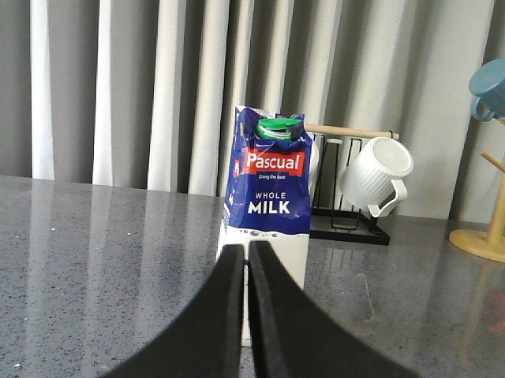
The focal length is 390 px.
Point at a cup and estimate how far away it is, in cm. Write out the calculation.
Pixel: (374, 175)
Edges: (356, 205), (406, 148)
Span in the image = √((406 - 356)² + (205 - 148)²) = 76 px
Physical span ≈ 11.8 cm
Distance = focal length · physical span / span in the image = 390 · 11.8 / 76 = 60.6 cm
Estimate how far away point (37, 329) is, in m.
0.322
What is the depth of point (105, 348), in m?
0.309
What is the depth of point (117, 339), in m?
0.322
